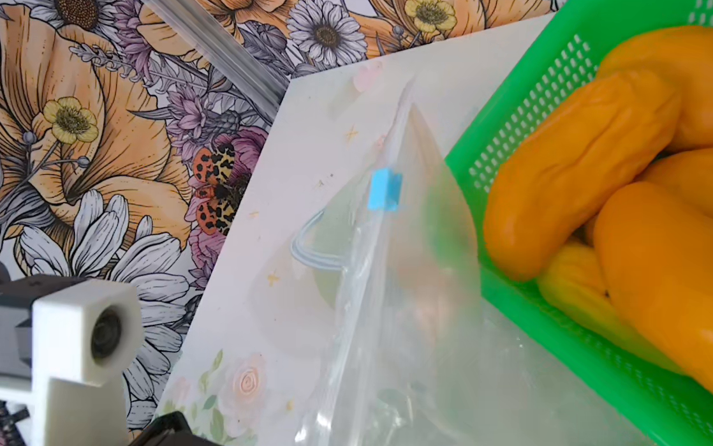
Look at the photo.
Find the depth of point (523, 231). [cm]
Around 30.2 centimeters.
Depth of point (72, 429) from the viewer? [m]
Roughly 0.153 meters from the viewpoint.
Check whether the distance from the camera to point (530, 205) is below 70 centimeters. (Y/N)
Y
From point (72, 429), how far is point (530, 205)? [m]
The distance is about 0.283 meters.
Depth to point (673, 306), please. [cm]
Point (673, 306) sits about 22.2 centimeters away.
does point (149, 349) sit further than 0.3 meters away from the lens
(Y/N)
Y
